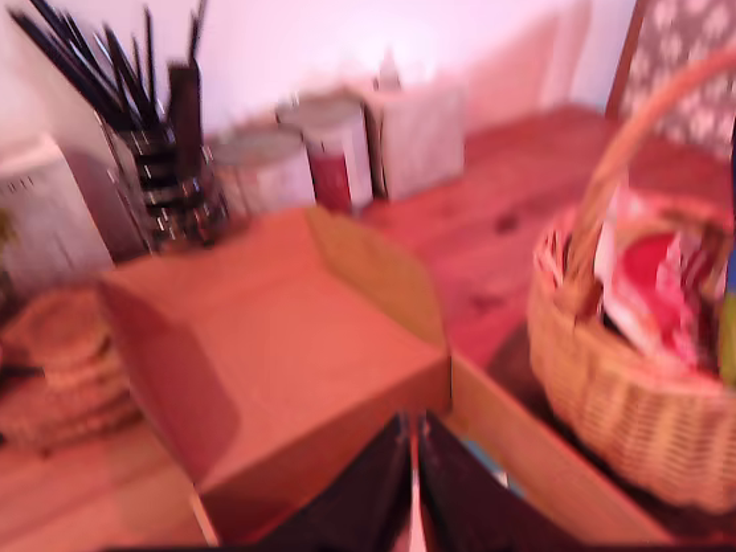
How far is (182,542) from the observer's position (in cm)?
40.5

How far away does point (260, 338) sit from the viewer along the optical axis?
18.95 inches

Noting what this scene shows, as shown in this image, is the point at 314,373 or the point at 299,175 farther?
the point at 299,175

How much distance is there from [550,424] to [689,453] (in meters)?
0.130

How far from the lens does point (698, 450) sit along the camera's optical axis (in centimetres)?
32.1

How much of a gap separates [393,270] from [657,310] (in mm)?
186

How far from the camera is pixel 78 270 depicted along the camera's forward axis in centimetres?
62.5

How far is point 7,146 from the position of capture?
58.2cm

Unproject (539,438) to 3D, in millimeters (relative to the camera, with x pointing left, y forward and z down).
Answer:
(-105, 361, 100)

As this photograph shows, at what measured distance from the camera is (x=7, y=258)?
1.917ft

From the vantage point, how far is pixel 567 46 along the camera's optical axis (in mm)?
882

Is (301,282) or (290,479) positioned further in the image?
(301,282)

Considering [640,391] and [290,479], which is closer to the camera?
[640,391]

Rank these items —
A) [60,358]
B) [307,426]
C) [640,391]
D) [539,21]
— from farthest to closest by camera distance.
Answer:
[539,21] > [60,358] > [307,426] > [640,391]

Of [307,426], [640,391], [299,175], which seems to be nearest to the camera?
[640,391]

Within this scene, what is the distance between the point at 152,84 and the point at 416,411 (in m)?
0.359

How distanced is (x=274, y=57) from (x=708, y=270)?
1.664 ft

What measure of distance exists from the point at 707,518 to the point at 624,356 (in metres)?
0.137

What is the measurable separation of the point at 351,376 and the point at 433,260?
0.241 metres

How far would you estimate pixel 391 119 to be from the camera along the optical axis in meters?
0.679

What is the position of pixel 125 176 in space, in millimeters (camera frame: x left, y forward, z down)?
(234, 596, -96)

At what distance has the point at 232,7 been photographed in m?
0.634

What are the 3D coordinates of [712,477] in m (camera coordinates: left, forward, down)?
(-0.194, 0.327, 0.113)
